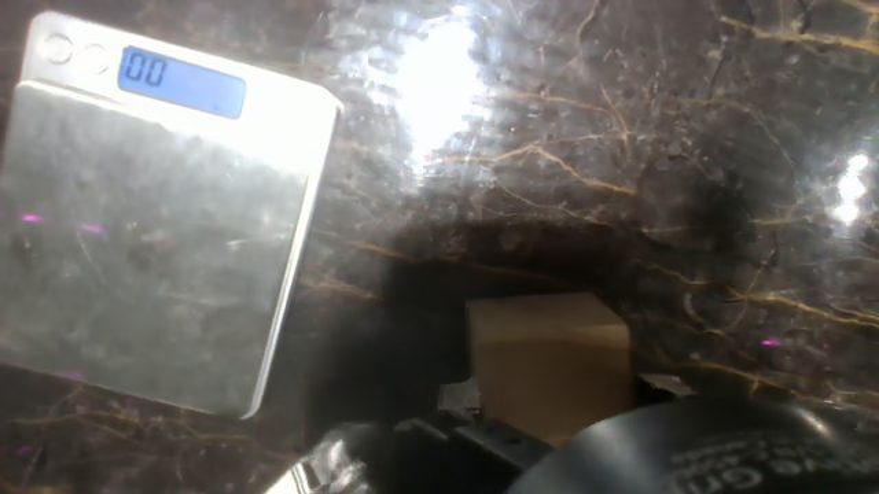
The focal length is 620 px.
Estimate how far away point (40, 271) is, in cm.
22.0
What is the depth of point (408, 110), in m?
0.230
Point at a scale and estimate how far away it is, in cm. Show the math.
Location: (169, 137)
Edge pixels: (101, 386), (189, 50)
Size in the image = sqrt((189 - 101)^2 + (386 - 50)^2) = 347 px
Actual size ≈ 12.4 cm
Depth = focal length * actual size / size in the image = 620 * 12.4 / 347 = 22.2 cm
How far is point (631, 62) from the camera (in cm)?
23.1
